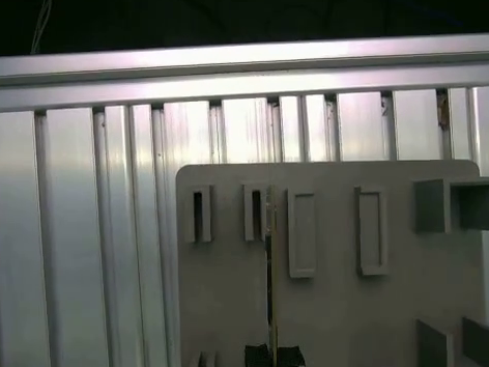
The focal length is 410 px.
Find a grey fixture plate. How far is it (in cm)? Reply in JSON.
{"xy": [341, 315], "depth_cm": 27.6}
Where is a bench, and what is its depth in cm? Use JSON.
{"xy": [73, 262], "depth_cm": 28.0}
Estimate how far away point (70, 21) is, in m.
1.127
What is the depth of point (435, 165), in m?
0.279
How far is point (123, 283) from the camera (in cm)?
28.1
